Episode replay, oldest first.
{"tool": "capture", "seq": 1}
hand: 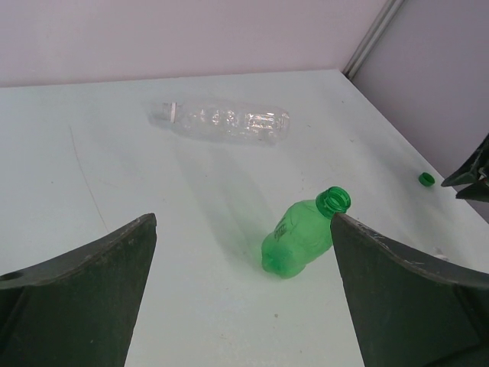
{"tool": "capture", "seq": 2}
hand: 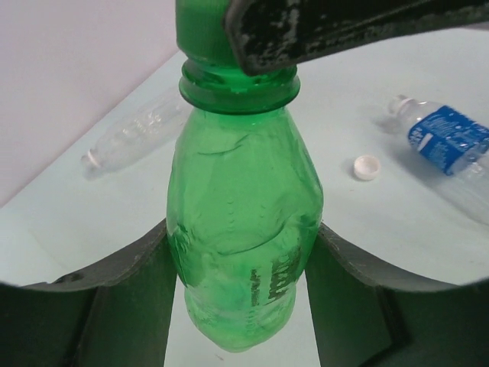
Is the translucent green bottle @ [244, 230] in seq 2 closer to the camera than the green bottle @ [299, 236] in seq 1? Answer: yes
